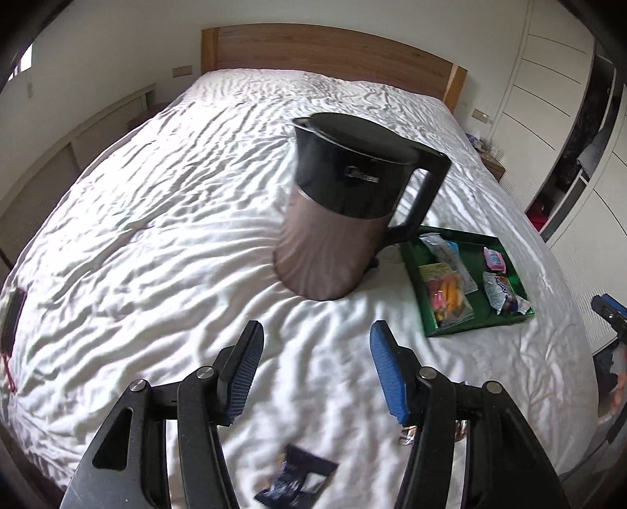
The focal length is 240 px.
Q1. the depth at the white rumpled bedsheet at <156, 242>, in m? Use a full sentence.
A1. In camera coordinates, the white rumpled bedsheet at <156, 242> has a depth of 0.350 m.

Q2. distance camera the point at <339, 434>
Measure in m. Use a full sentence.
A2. The point at <339, 434> sits 0.225 m from the camera.

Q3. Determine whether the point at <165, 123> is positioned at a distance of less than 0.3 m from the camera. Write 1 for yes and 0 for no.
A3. 0

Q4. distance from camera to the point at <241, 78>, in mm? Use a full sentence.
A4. The point at <241, 78> sits 959 mm from the camera.

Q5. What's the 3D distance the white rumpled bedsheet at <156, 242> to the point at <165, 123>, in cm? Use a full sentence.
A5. From the white rumpled bedsheet at <156, 242> to the point at <165, 123> it is 68.3 cm.

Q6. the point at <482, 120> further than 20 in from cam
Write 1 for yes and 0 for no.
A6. 1

